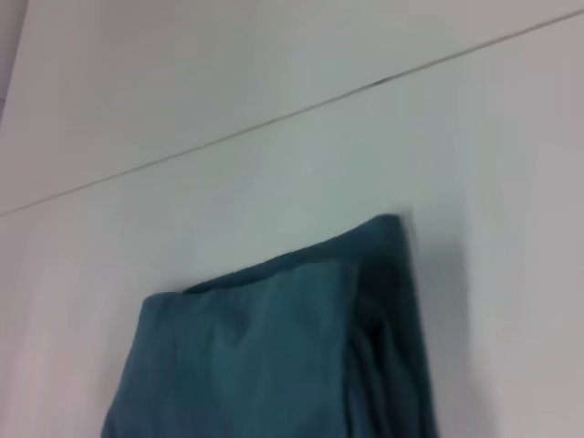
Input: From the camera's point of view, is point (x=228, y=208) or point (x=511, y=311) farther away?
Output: Point (x=228, y=208).
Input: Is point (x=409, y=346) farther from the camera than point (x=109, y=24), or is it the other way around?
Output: Point (x=109, y=24).
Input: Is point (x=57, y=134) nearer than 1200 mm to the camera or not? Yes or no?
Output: Yes.
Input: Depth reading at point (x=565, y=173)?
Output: Roughly 315 mm.
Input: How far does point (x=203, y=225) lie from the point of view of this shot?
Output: Roughly 506 mm.
